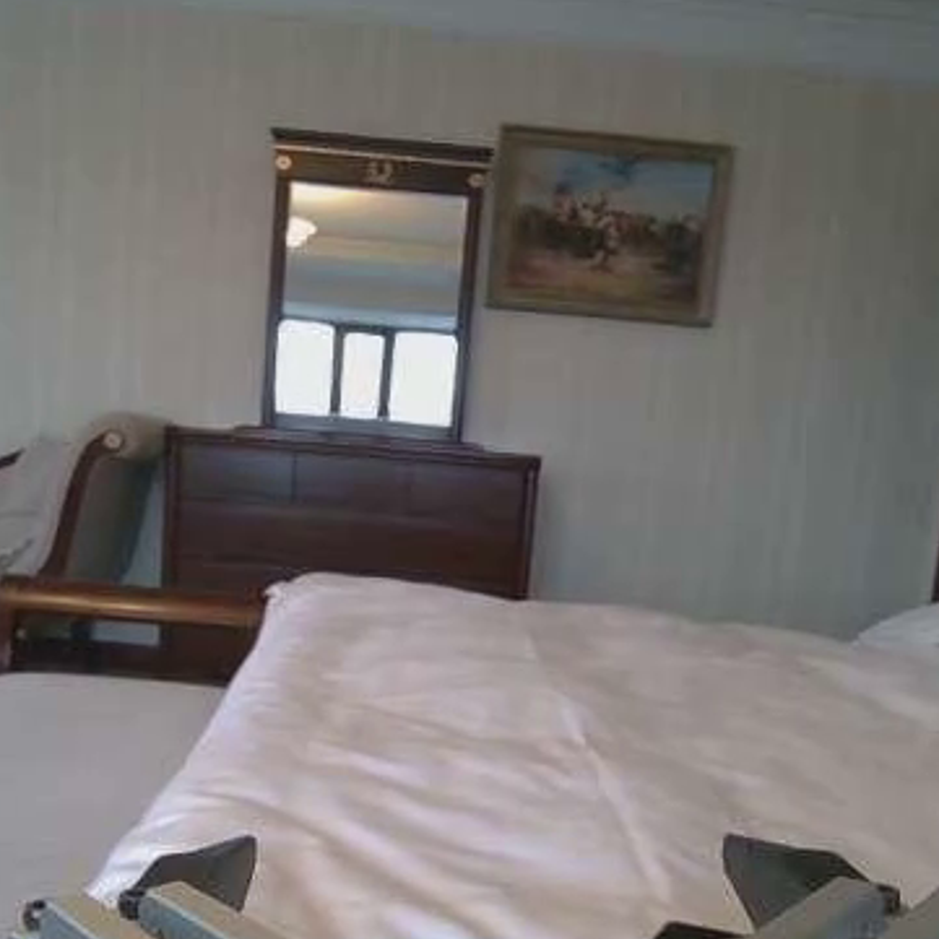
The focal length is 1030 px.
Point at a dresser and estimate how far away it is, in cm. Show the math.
Location: (266, 505)
Endpoints: (166, 509), (533, 516)
Apparent size = √((533 − 166)² + (516 − 509)²) = 367 px
Real size ≈ 112.8 cm
Distance = focal length × real size / apparent size = 1030 × 112.8 / 367 = 316.6 cm
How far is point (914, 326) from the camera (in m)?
3.639
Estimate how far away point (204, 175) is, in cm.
345.0
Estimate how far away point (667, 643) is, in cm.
133.7
